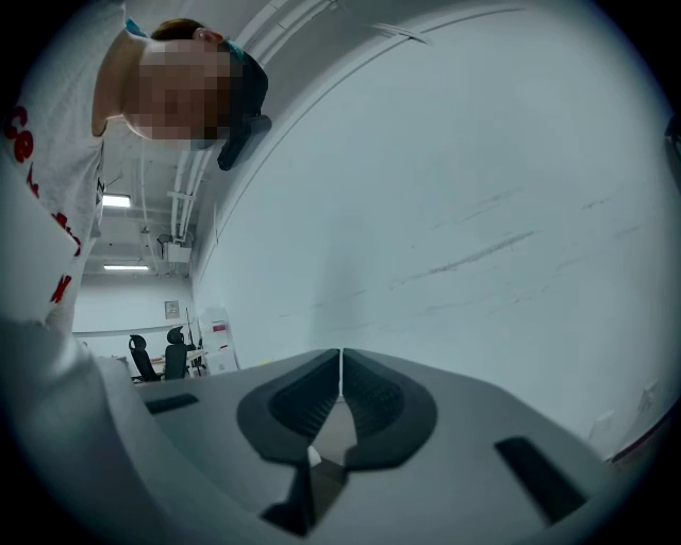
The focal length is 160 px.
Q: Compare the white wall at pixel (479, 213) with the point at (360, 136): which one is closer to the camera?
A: The white wall at pixel (479, 213)
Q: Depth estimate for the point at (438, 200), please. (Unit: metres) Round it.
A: Approximately 0.37 m
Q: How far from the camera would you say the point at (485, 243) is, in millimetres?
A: Approximately 306 mm
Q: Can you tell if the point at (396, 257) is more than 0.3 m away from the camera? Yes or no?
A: Yes
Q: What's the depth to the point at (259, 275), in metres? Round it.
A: Approximately 0.89 m
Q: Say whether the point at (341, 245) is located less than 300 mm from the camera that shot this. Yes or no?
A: No
